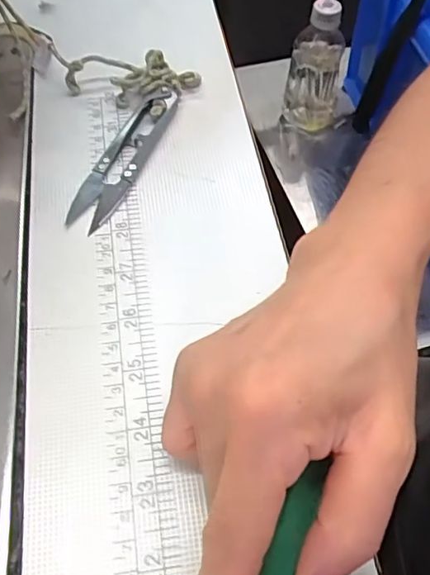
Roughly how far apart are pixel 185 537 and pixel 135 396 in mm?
57

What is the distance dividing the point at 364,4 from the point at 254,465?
0.669 meters

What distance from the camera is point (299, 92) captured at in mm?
690

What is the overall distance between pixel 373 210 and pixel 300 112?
525mm

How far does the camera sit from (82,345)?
0.781ft

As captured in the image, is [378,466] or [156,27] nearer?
[378,466]

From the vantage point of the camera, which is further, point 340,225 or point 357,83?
point 357,83

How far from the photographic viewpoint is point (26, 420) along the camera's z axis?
0.722 feet

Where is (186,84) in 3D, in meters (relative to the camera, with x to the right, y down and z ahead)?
(-0.017, -0.117, 0.331)

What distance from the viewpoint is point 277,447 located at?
14.7 cm

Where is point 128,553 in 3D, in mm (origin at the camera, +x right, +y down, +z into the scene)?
(-30, 92, 191)

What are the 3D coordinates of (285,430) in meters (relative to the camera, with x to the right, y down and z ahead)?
(0.018, 0.038, 0.147)

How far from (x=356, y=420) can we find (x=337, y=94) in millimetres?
627

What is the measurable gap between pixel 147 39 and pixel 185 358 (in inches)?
12.42

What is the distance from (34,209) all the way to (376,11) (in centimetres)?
52.3

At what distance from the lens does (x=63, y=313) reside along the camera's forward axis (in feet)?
0.812

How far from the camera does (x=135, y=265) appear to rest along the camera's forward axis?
263 millimetres

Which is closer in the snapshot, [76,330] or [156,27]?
[76,330]

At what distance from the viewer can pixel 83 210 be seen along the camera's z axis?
281mm

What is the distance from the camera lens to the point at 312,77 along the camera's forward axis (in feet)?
2.203

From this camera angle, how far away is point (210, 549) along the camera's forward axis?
153mm

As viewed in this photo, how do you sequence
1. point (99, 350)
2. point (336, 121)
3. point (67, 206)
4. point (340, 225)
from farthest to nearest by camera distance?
point (336, 121)
point (67, 206)
point (99, 350)
point (340, 225)

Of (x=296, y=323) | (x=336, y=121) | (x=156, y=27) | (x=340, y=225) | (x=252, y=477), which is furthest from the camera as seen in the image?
(x=336, y=121)
